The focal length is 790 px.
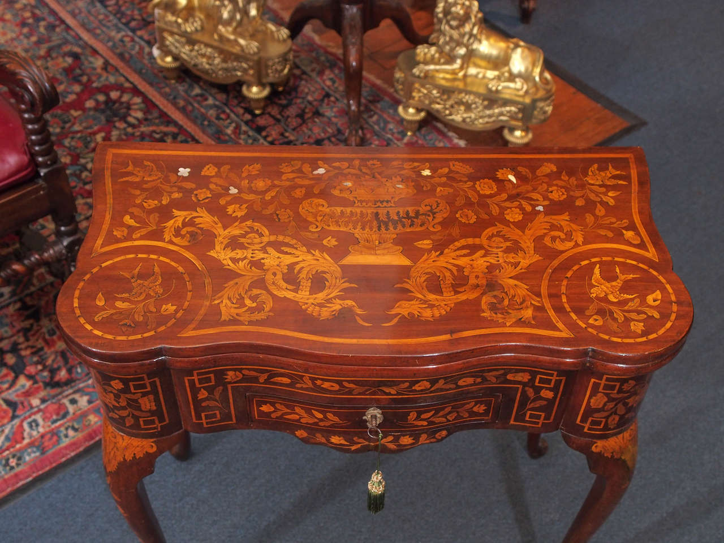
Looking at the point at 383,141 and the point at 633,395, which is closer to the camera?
the point at 633,395

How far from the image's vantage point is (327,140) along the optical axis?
2.44 metres

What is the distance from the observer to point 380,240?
1333 mm

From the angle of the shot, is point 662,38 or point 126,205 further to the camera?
point 662,38

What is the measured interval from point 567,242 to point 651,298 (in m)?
0.17

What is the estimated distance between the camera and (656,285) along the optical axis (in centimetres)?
125

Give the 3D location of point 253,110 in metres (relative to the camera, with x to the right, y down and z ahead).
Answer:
(-0.35, -0.52, 2.53)

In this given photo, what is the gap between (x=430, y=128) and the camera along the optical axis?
2535 millimetres

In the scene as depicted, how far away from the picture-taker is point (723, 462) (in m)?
1.79

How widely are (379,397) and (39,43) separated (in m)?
2.11

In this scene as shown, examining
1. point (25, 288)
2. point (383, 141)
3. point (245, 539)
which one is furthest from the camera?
point (383, 141)

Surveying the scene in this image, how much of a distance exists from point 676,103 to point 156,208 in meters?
2.00

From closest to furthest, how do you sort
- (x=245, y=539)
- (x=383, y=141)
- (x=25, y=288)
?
1. (x=245, y=539)
2. (x=25, y=288)
3. (x=383, y=141)

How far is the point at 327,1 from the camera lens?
243 centimetres

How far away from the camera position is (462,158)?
4.85ft

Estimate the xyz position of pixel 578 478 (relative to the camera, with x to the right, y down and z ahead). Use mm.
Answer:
(481, 458, 1754)

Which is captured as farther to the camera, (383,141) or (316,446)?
(383,141)

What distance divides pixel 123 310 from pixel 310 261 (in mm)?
300

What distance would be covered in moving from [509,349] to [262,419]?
43cm

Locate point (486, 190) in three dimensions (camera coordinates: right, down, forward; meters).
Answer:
(0.22, -0.15, 1.42)

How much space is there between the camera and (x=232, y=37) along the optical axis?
2.42m

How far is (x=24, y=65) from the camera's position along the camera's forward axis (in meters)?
1.59

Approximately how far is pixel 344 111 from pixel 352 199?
1.20 meters
